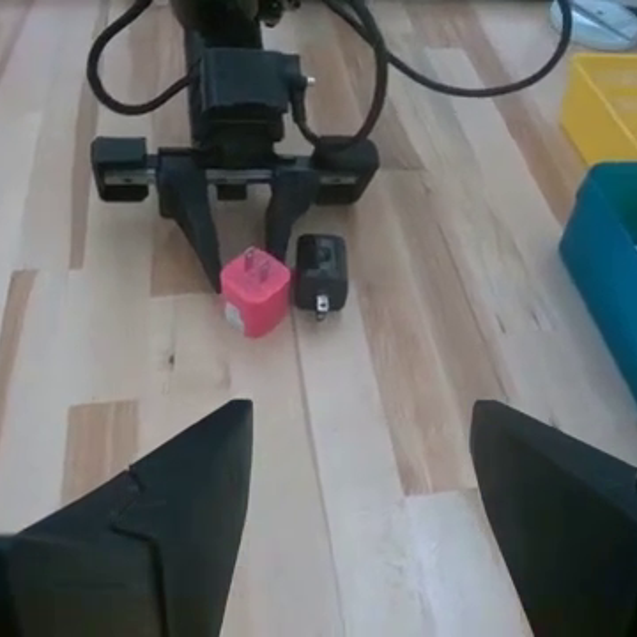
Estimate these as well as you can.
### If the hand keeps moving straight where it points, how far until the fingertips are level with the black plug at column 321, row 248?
About 260 mm.

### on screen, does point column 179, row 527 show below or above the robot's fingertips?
Below.

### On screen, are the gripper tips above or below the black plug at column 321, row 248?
Below.

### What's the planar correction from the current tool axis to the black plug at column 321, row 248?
Left by 4 mm, down by 27 mm.

